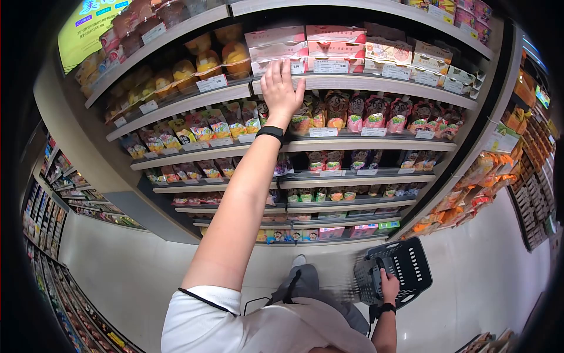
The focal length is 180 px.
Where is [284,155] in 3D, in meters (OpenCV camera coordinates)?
(-0.035, -0.102, 0.734)

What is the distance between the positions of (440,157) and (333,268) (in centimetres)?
115.7

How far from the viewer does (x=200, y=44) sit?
34.0 cm

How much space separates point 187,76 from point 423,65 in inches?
27.64

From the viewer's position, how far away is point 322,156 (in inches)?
27.33

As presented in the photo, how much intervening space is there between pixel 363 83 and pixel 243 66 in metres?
0.322

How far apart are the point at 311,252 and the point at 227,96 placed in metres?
1.292

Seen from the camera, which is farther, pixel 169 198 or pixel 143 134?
pixel 169 198

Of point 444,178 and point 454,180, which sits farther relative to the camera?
point 444,178

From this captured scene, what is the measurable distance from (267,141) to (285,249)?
3.874ft

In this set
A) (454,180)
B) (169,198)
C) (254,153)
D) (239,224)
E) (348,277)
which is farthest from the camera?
(348,277)

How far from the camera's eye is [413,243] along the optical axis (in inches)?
37.20

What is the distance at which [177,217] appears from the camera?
3.523ft

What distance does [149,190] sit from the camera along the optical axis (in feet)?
2.673

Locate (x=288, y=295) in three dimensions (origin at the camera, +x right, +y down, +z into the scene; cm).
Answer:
(-1.2, 33.8, 45.7)

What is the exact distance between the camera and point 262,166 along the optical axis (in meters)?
0.337

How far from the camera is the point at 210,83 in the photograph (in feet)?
1.390

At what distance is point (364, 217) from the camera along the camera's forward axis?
1101 mm

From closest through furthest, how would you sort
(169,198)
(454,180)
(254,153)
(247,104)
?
(254,153) < (247,104) < (454,180) < (169,198)

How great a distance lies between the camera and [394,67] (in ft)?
1.190

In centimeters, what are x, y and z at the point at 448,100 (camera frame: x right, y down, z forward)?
(50.5, -26.1, 37.7)

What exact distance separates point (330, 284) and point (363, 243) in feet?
1.481

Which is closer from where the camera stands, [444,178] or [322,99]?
[322,99]
